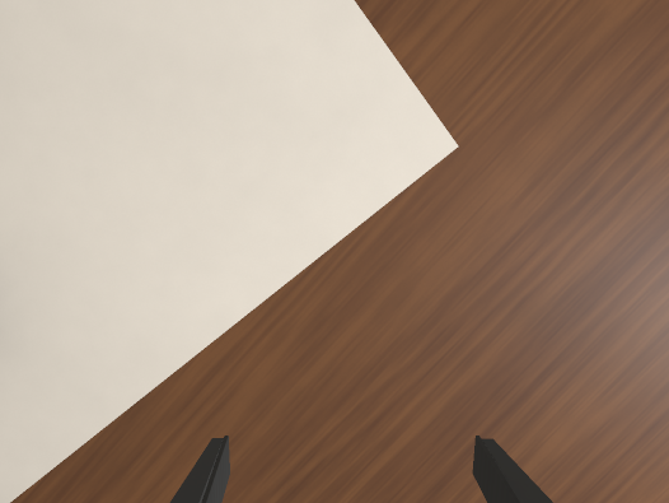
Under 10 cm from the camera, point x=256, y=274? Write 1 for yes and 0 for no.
0
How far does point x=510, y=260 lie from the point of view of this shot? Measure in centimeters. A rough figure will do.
28 cm.
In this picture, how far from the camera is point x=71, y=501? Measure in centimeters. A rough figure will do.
27 cm.
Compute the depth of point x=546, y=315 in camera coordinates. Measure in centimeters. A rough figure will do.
28 cm.
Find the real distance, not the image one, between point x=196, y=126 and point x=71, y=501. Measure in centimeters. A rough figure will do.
24 cm.
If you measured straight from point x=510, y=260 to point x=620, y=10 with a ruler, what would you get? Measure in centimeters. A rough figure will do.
15 cm.
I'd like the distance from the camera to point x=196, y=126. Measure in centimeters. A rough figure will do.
25 cm.
